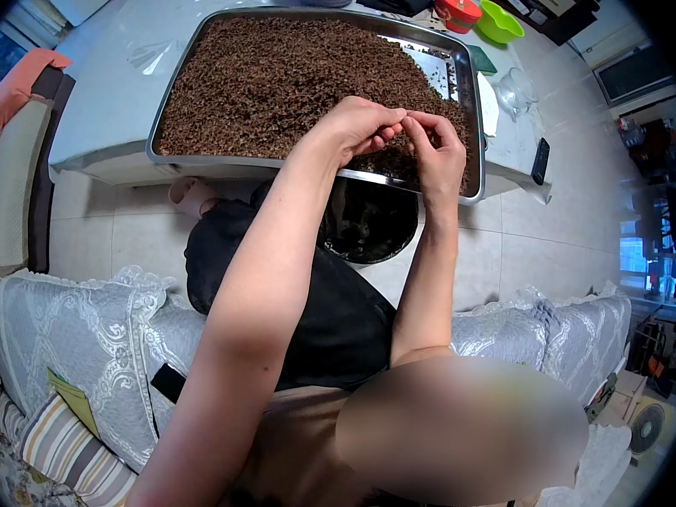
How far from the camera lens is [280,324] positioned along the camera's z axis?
0.231 metres

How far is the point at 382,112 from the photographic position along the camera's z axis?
26.9 cm

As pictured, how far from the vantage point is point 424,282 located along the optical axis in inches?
13.33

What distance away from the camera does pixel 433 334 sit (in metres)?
0.343

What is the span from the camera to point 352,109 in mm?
252

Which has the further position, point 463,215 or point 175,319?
point 463,215

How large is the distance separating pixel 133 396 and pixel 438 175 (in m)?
0.759

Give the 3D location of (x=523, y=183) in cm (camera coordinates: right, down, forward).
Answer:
(49.0, -18.5, 53.5)

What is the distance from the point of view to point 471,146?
1.383 feet

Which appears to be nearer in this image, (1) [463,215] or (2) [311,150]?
(2) [311,150]

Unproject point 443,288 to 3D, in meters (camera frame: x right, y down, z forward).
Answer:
(0.145, 0.047, 0.334)

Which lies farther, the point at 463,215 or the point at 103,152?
the point at 463,215

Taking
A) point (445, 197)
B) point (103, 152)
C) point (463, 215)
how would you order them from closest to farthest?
point (445, 197)
point (103, 152)
point (463, 215)

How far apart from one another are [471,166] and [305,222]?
0.355 metres

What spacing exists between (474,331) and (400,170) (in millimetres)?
431

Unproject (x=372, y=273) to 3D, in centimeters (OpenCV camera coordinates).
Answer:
(12.1, 6.7, 89.1)

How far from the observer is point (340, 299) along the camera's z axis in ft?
1.091

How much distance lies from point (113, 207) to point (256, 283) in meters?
0.944

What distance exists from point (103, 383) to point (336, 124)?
0.704 metres

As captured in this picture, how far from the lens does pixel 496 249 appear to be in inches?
37.76

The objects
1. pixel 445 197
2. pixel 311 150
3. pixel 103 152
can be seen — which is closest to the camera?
pixel 311 150

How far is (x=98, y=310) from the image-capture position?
0.385 meters

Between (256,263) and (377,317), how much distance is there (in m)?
0.222
